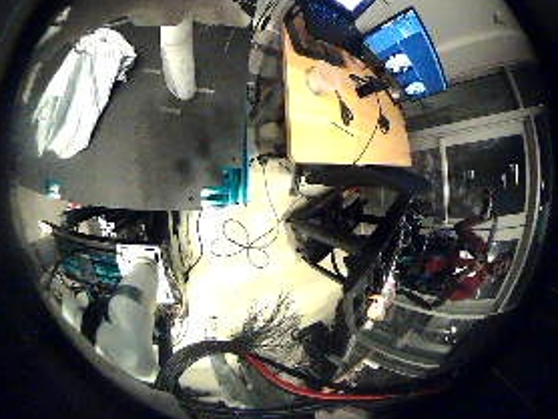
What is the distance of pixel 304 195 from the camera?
1362 millimetres

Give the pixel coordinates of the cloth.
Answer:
(83, 83)

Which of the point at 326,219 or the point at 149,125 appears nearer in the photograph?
the point at 149,125

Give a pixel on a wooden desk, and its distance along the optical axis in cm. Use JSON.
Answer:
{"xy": [334, 113], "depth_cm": 47.2}

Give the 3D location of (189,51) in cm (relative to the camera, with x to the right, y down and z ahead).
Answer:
(-15.2, -23.5, 12.7)

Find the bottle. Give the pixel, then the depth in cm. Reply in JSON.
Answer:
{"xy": [179, 55], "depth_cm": 12.2}

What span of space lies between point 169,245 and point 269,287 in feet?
3.30

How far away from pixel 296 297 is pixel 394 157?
1596 millimetres

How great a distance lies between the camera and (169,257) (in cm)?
68.8

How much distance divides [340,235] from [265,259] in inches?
29.40

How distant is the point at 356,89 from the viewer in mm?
531

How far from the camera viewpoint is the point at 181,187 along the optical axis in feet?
0.94

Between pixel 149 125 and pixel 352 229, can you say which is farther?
pixel 352 229

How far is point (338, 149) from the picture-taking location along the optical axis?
1.632 feet

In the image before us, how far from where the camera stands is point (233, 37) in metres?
0.24

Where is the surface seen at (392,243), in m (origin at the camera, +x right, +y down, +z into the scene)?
(0.586, 0.218, 0.693)

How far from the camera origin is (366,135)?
593 mm

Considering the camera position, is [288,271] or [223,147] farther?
[288,271]

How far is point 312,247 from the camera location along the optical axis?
1201mm

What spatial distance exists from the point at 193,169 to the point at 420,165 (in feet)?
5.79
